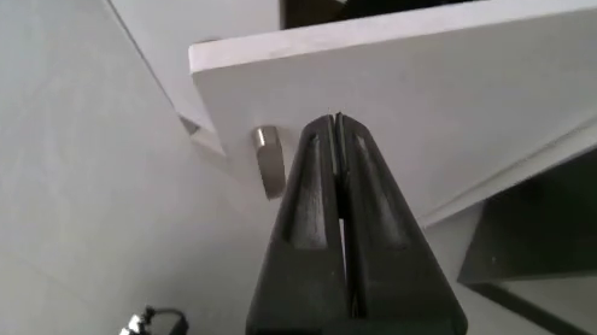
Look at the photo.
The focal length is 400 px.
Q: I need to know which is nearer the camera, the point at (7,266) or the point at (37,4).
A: The point at (7,266)
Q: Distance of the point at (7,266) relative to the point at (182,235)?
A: 41.5 cm
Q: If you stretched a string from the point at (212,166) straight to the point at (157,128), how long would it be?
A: 18.4 cm
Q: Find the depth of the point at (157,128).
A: 104.5 cm
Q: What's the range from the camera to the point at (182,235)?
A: 97.8 cm
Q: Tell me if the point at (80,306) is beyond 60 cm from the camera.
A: Yes
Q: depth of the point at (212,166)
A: 102.0 cm
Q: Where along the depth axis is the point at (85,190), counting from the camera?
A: 100.6 cm
